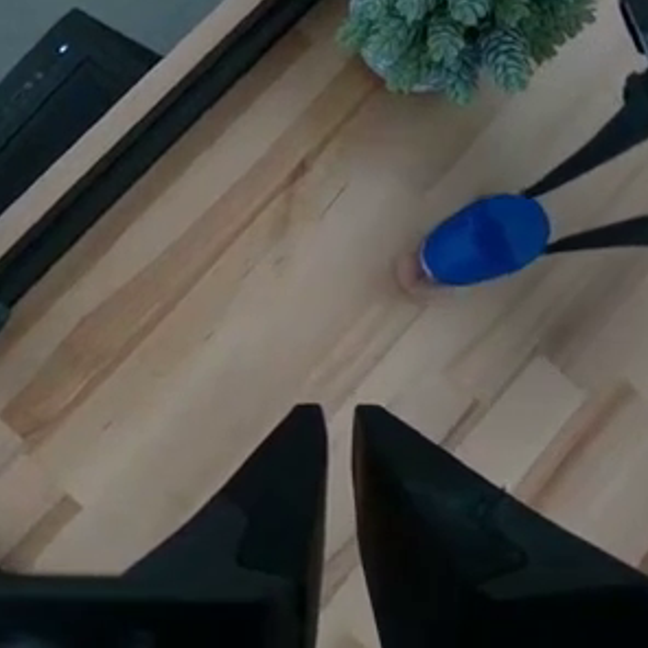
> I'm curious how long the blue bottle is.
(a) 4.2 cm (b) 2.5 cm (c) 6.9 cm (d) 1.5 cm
c
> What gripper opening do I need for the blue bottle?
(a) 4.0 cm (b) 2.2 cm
a
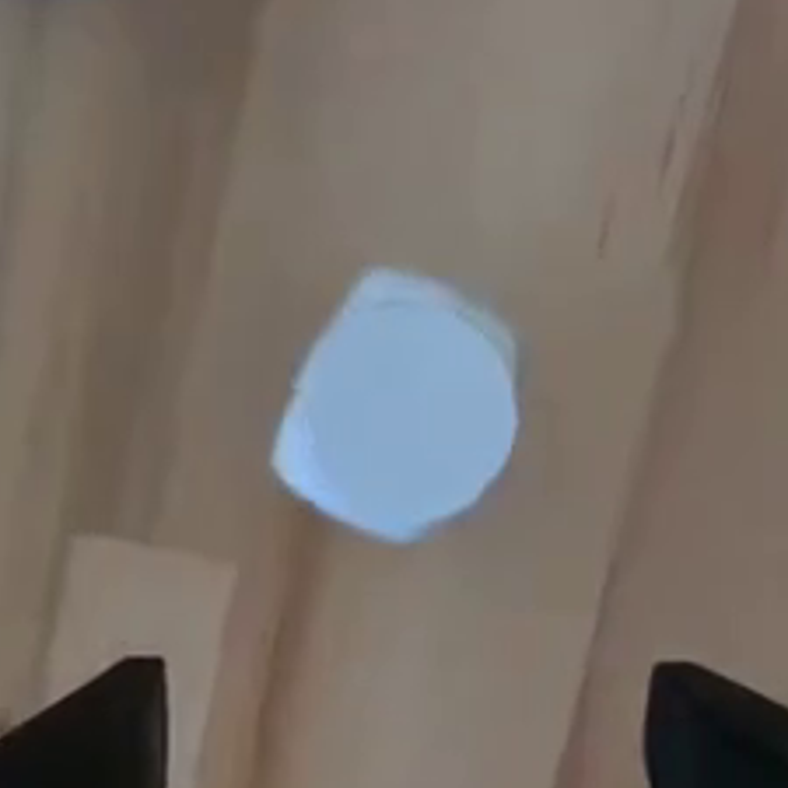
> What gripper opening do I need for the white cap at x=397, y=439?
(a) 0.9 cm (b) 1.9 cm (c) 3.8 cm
c
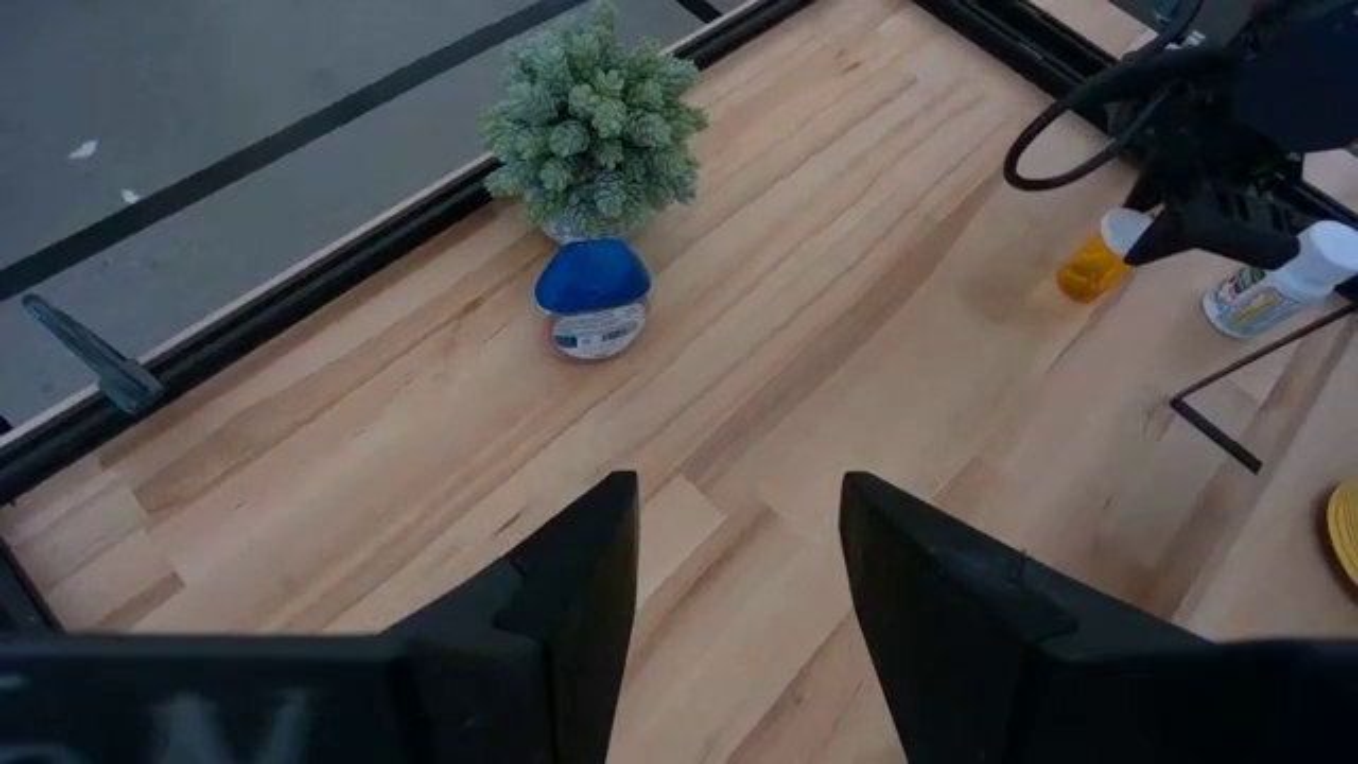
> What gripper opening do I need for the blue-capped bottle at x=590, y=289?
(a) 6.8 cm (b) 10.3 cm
a
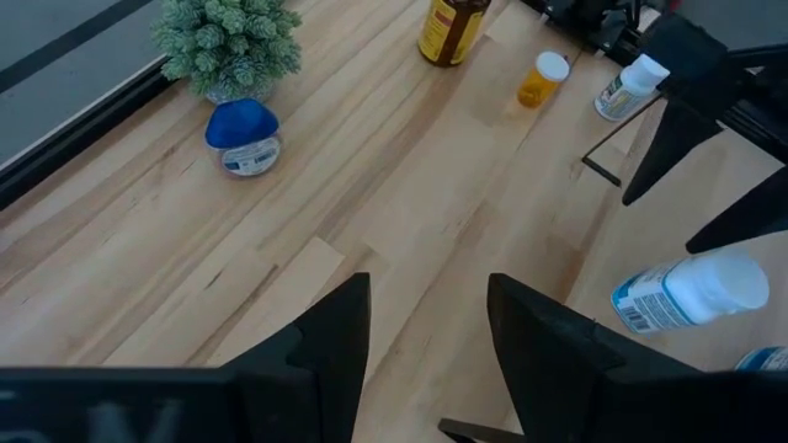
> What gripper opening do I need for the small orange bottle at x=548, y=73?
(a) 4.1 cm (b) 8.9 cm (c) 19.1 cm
a
